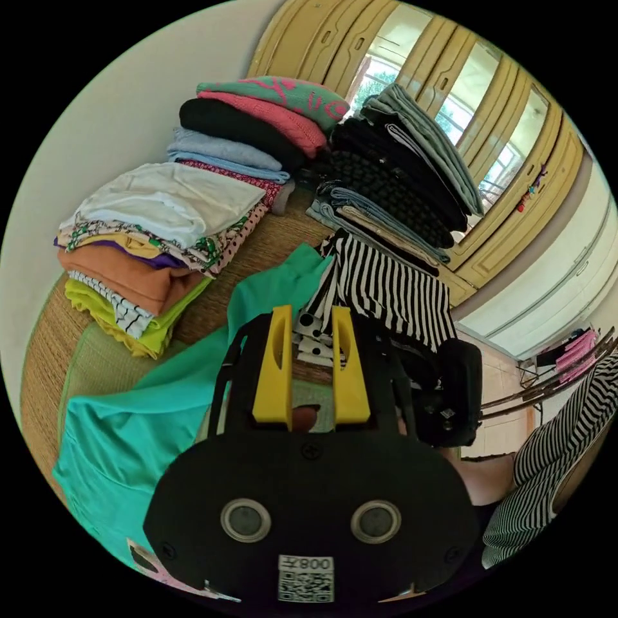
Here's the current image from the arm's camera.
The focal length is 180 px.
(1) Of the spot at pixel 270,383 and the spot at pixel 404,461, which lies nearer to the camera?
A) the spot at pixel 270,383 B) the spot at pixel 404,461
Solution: B)
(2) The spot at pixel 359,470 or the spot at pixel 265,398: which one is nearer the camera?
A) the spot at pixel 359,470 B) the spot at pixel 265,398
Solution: A)
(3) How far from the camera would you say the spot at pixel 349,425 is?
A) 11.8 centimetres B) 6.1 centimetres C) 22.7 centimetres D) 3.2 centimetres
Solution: B)
